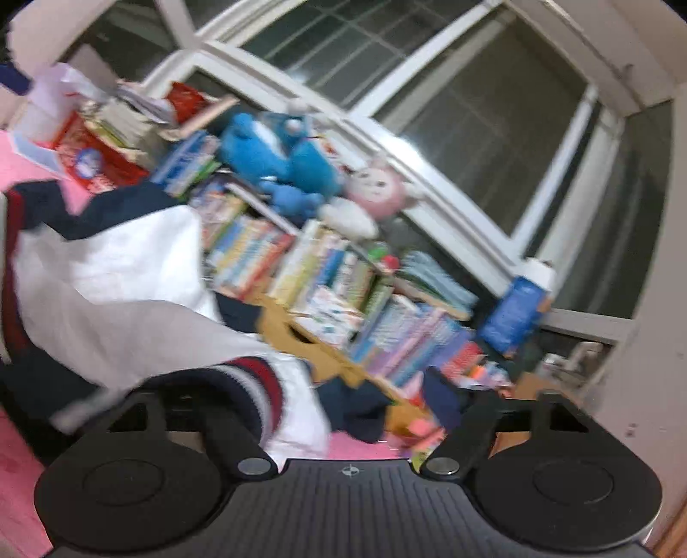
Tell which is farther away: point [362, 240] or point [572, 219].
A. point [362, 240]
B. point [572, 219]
B

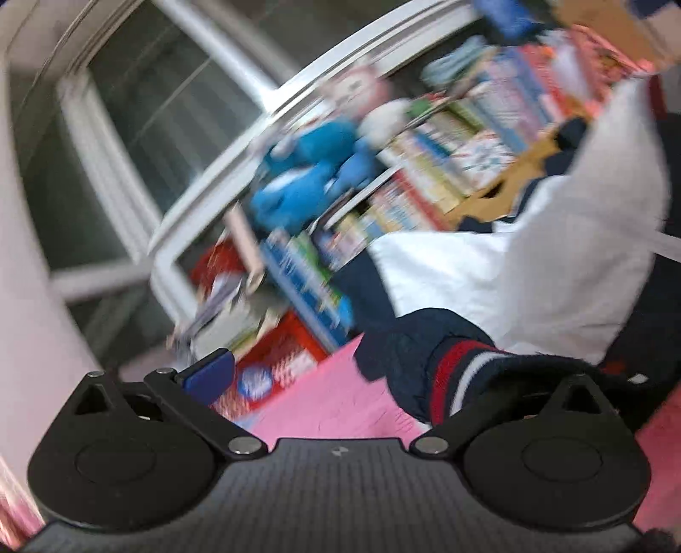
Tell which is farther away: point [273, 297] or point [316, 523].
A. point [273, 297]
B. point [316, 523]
A

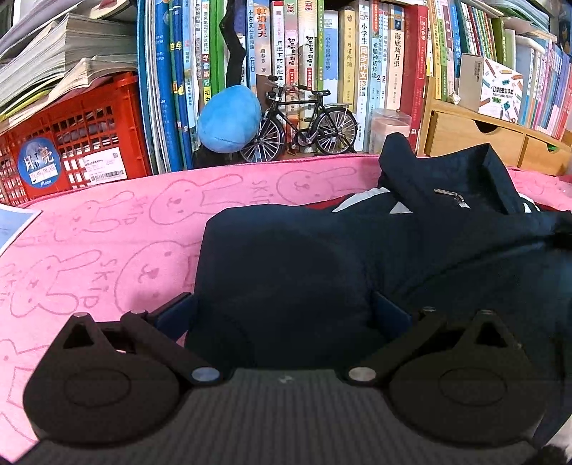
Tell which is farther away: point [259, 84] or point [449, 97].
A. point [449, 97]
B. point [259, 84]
A

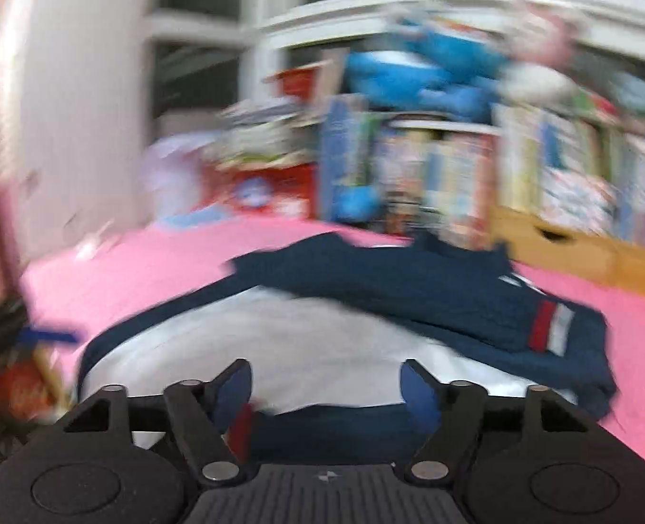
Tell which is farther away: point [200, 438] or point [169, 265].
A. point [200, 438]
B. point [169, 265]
B

